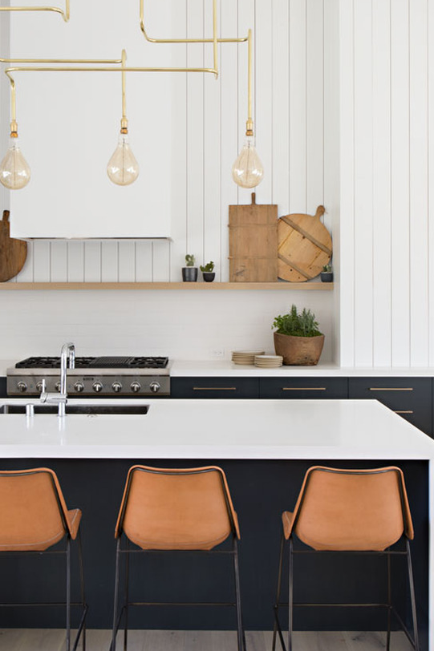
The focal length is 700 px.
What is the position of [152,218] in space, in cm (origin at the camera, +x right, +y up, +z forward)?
(-46, 76, 490)

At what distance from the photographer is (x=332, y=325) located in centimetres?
551

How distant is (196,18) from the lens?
5340mm

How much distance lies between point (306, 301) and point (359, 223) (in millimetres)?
793

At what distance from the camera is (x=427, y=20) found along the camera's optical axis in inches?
195

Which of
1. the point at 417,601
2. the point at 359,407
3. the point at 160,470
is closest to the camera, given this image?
the point at 160,470

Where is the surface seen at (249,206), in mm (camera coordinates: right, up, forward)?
(250, 930, 5428)

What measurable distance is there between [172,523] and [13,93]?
1.91 metres

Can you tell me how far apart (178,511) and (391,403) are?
8.99 ft

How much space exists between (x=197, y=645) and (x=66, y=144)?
3304 millimetres

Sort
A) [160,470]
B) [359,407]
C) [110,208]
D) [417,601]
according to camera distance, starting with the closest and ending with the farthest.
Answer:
[160,470]
[417,601]
[359,407]
[110,208]

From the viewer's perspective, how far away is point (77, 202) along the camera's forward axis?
15.9ft

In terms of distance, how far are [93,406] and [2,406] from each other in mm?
430

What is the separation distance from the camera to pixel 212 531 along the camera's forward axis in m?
2.48

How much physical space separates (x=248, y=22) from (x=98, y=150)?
1667 millimetres

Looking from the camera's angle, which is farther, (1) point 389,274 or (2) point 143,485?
(1) point 389,274

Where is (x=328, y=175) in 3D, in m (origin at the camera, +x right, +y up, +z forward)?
(0.87, 1.17, 5.42)

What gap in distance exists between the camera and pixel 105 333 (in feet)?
17.9

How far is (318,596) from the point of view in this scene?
119 inches

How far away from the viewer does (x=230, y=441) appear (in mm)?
2636

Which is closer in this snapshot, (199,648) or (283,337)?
(199,648)

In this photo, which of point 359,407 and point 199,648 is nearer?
point 199,648

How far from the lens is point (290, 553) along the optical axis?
2596 millimetres
